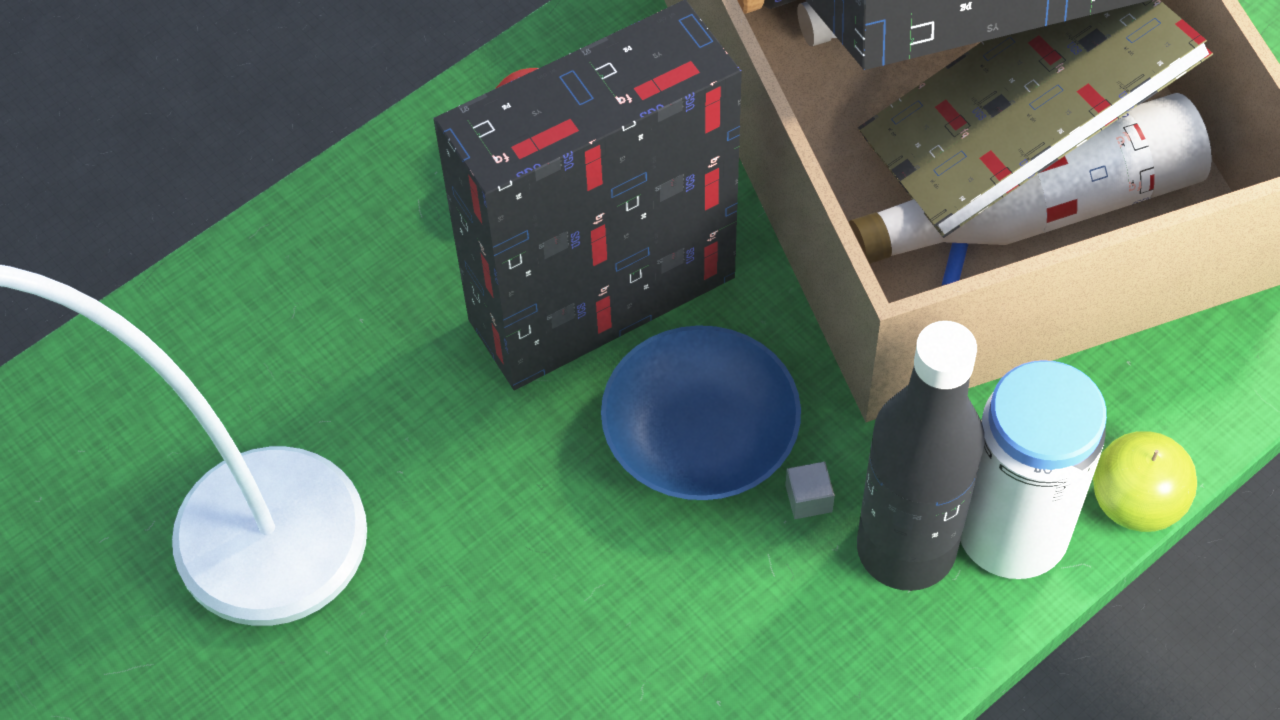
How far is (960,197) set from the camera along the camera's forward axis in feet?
4.26

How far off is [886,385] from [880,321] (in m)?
0.08

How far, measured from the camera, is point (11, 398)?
1.33 meters

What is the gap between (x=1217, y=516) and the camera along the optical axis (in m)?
1.96

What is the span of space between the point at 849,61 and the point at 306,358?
0.42 metres

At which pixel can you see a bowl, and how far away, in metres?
(701, 412), 1.309 metres

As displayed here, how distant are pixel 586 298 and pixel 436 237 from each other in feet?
0.49

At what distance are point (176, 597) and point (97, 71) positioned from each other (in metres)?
1.13

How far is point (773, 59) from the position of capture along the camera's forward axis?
57.08 inches

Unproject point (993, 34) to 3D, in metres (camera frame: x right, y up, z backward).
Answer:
(0.215, 0.198, -1.287)

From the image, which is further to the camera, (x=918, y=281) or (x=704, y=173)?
(x=918, y=281)

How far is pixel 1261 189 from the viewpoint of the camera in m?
1.25

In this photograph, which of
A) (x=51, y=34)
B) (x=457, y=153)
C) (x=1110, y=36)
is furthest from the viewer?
(x=51, y=34)

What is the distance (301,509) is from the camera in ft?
4.15

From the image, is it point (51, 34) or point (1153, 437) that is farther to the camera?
point (51, 34)

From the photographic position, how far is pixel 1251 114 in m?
1.33

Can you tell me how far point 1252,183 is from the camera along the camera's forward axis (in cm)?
135.5

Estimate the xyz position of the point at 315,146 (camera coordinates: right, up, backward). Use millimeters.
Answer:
(-337, 221, -2194)
